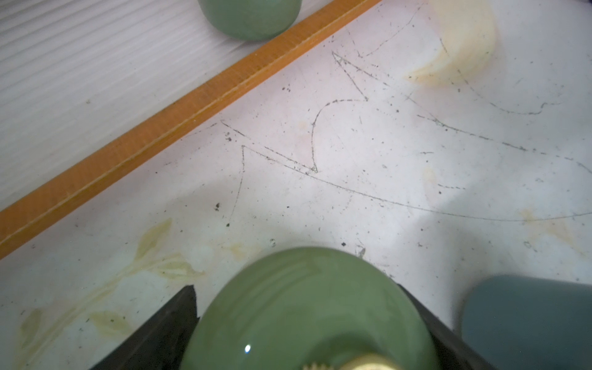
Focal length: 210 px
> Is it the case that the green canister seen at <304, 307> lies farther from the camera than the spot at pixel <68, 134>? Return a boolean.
False
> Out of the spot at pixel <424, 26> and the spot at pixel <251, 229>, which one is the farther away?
spot at pixel <424, 26>
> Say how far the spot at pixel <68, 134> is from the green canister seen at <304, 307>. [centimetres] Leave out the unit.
18.7
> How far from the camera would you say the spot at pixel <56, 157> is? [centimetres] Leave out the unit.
13.7
